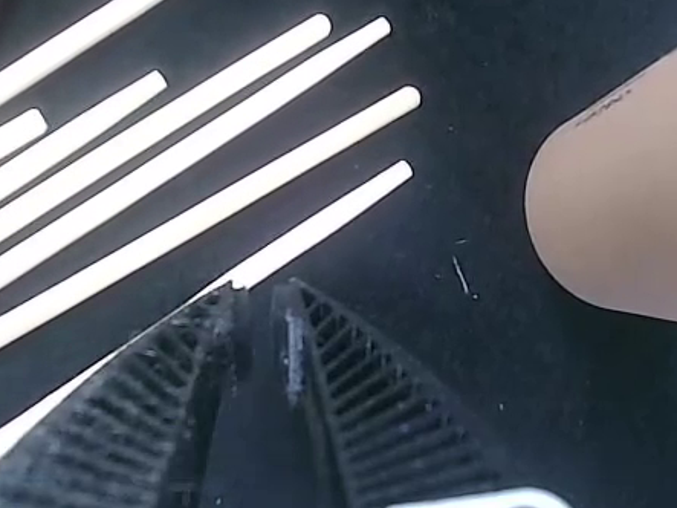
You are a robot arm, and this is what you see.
the point at (615, 472) camera depth - 0.175 metres
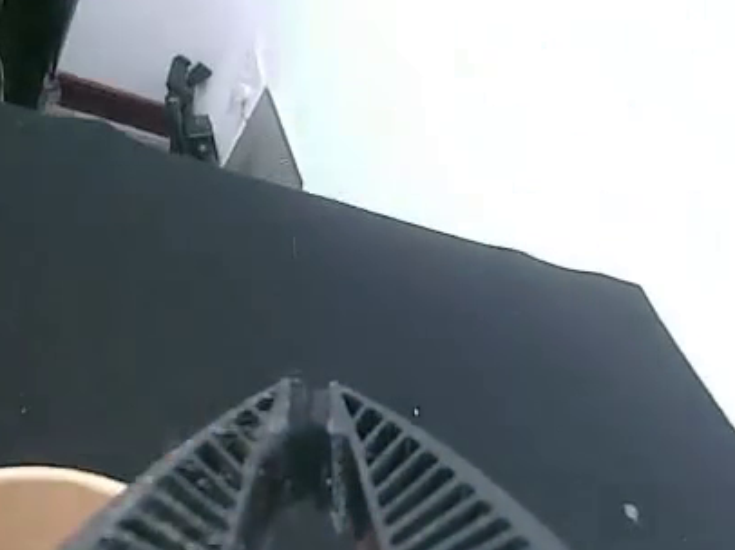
the point at (417, 205) camera depth - 0.839 metres
